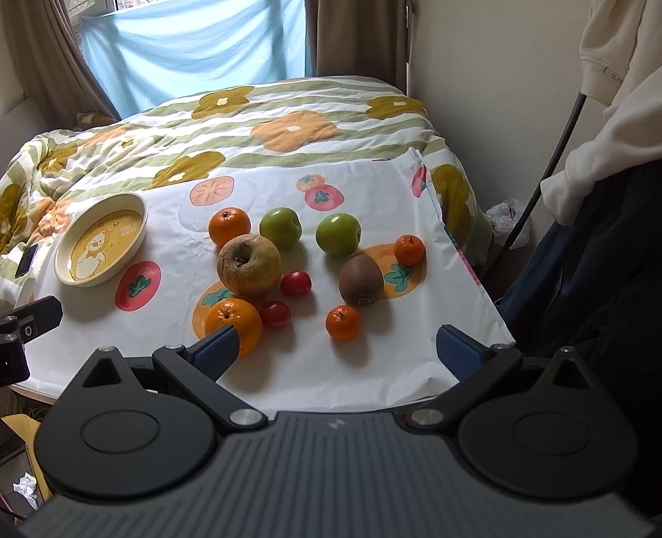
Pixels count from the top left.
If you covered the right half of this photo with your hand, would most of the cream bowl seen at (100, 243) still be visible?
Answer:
yes
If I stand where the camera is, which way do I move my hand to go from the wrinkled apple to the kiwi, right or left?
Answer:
right
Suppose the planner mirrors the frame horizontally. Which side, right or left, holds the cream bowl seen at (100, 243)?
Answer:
right
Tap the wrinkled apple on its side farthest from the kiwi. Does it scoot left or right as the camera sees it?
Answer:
right
